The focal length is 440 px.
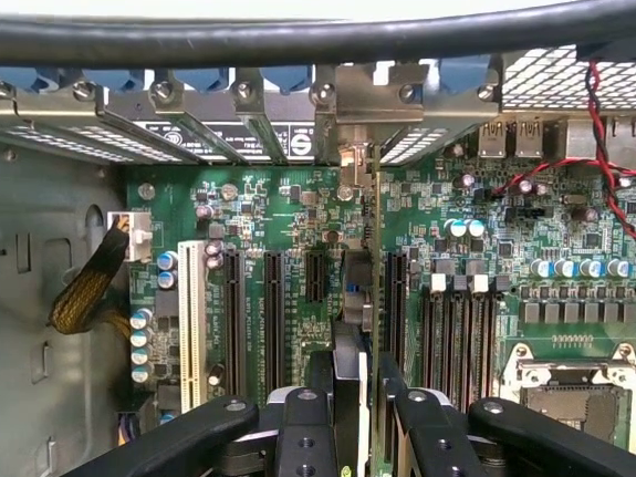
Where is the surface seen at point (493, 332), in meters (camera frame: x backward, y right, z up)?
(-0.221, 0.090, -0.048)

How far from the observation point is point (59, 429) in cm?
17.5

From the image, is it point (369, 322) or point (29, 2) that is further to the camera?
point (369, 322)

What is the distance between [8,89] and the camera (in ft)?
0.355

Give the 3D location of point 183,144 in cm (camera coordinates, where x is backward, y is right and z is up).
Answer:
(-16.6, -5.1, 3.6)

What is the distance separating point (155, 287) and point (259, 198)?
7.0 cm

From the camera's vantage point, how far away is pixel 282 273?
21.9 cm

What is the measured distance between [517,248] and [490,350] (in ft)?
0.178

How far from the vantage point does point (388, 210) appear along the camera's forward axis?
0.730 ft

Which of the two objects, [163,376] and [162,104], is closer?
[162,104]

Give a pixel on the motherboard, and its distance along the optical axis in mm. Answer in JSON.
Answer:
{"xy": [288, 206], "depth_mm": 222}

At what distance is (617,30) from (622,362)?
21.4 centimetres

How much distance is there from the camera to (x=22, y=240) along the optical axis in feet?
0.505

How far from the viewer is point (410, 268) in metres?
0.223

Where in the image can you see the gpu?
[352, 312]

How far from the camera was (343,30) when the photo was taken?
69mm

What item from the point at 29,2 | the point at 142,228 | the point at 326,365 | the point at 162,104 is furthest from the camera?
the point at 142,228

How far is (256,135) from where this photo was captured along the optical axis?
14.4 centimetres

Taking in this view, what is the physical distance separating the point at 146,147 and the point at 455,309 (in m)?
0.162
